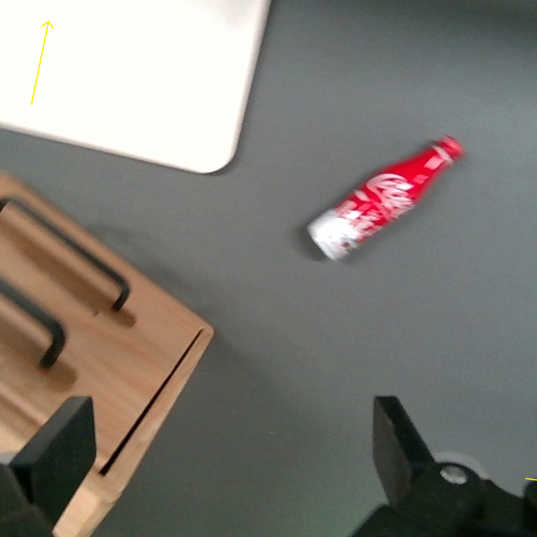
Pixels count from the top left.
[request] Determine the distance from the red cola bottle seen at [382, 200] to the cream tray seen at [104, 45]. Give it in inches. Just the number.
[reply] 15.0
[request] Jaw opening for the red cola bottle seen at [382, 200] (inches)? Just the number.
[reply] 2.1
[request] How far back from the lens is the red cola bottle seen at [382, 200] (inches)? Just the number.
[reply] 20.9
